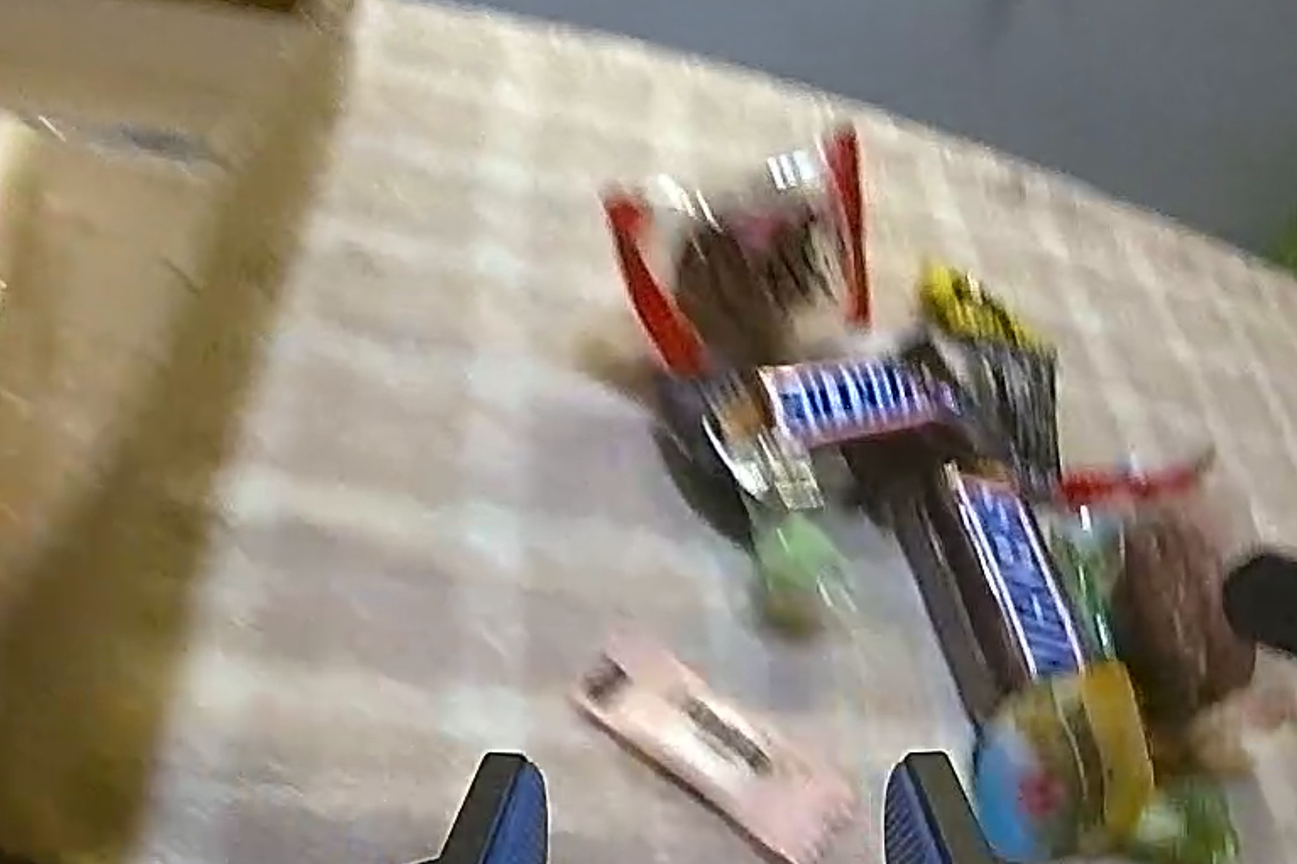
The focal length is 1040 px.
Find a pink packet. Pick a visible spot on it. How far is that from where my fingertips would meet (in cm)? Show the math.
Where the fingertips would meet: pixel (715, 784), depth: about 13.1 cm
Pink packet: pixel (722, 748), depth: about 18.4 cm
Ahead = object depth - fingertip depth = 18.4 - 13.1 = 5.3 cm
Right of the fingertips: about 0.1 cm
Down from the fingertips: about 0.7 cm
Total distance = sqrt(ahead^2 + right^2 + down^2) = sqrt(5.3^2 + 0.1^2 + 0.7^2) = 5.3 cm
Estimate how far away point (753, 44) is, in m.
0.730
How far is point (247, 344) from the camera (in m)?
0.196
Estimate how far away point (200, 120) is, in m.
0.223
